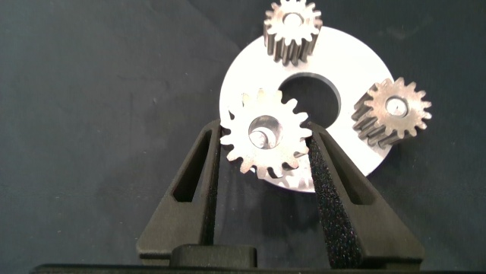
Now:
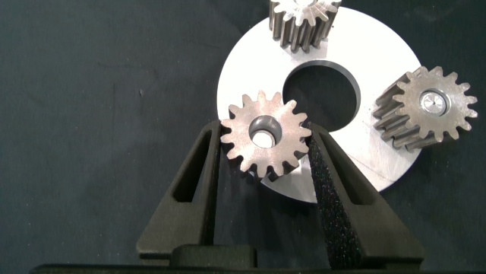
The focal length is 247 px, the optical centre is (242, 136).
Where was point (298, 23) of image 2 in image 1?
[287, 43]
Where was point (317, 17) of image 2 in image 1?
[303, 38]
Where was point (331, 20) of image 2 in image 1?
[315, 40]
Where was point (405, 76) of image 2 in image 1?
[374, 85]
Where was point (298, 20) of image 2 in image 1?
[287, 39]
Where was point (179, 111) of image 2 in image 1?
[187, 116]
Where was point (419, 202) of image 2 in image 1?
[391, 191]
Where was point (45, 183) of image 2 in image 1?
[73, 178]
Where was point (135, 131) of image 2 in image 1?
[150, 133]
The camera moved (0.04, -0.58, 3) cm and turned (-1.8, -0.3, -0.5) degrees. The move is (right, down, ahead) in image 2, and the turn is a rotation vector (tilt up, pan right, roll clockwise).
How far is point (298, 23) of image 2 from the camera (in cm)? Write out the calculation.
Same point in image 1: (287, 43)
Lens distortion: small
With the camera's turn undone = (287, 43) rotated by (1.8, 0.3, 0.5) degrees = (290, 34)
Shift in y = 34 - 23 = 11 px
Pixels from centre = 34 - 136 = -102 px
Depth = (focal length × move down - pixels from centre × move ahead) / shift = (247 × (-0.58) - (-102) × 3) / 11 = (-143.26 - (-306)) / 11 = 162.74 / 11 = 14.8 cm
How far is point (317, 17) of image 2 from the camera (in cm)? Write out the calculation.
Same point in image 1: (303, 38)
Lens distortion: small
With the camera's turn undone = (303, 38) rotated by (1.8, 0.3, 0.5) degrees = (306, 29)
Shift in y = 29 - 17 = 12 px
Pixels from centre = 29 - 136 = -107 px
Depth = (focal length × move down - pixels from centre × move ahead) / shift = (247 × (-0.58) - (-107) × 3) / 12 = (-143.26 - (-321)) / 12 = 177.74 / 12 = 14.8 cm
